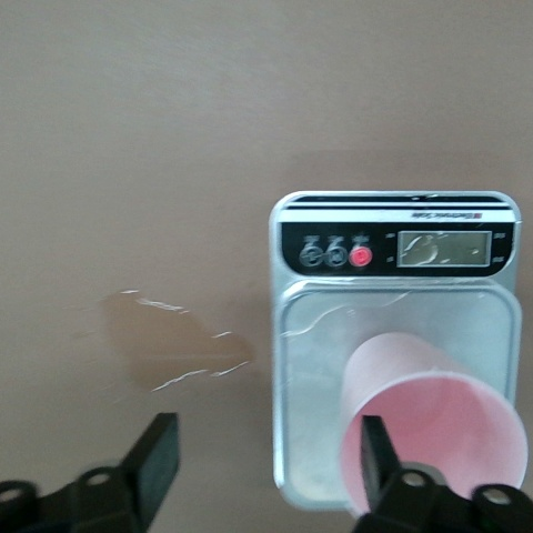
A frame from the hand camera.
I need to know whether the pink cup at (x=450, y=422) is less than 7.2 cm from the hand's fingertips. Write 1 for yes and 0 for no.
0
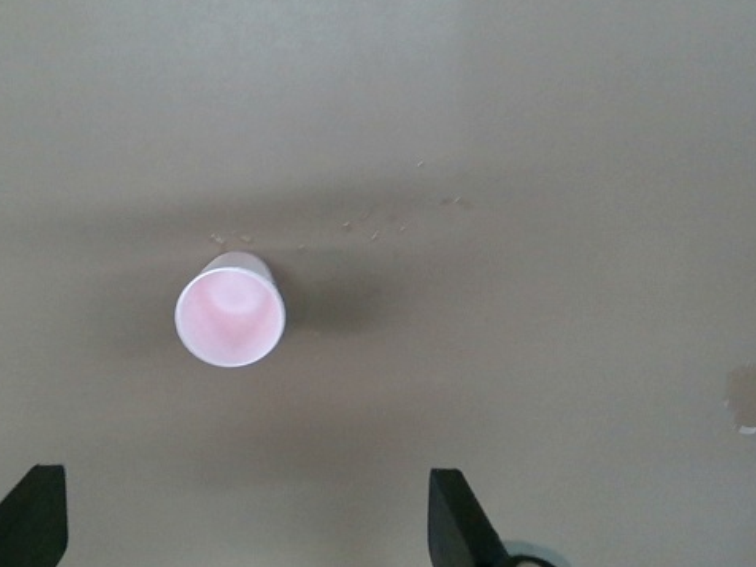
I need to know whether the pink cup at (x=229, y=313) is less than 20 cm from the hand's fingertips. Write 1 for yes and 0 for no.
0
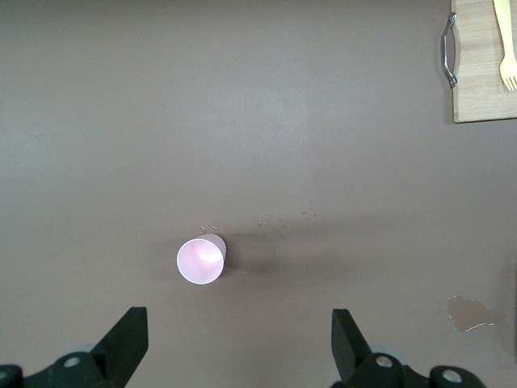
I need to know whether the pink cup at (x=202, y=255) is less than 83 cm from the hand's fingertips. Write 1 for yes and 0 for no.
1
